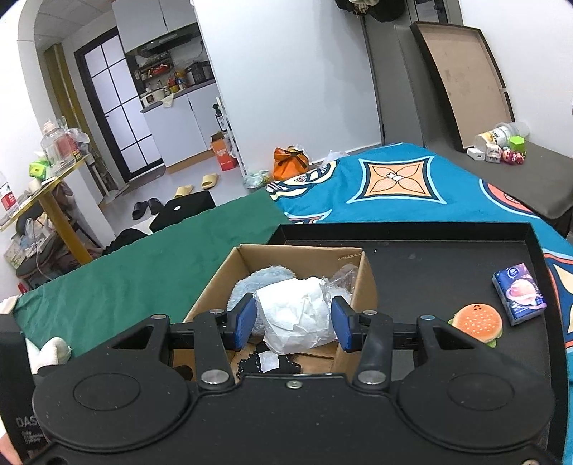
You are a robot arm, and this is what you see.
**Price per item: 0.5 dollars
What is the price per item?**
0.5 dollars

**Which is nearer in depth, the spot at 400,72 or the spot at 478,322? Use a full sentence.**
Of the spot at 400,72 and the spot at 478,322, the camera is closer to the spot at 478,322.

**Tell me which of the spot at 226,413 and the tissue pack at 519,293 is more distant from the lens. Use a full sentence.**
Of the spot at 226,413 and the tissue pack at 519,293, the more remote from the camera is the tissue pack at 519,293.

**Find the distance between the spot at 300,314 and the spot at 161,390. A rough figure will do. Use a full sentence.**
Measured in 3D, the distance from the spot at 300,314 to the spot at 161,390 is 9 cm.

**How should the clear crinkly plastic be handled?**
Grip it gently, since it is thin and can crumple easily.

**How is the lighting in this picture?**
Bright and even

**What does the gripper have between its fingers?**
It appears to be holding a crumpled white item above the open box.

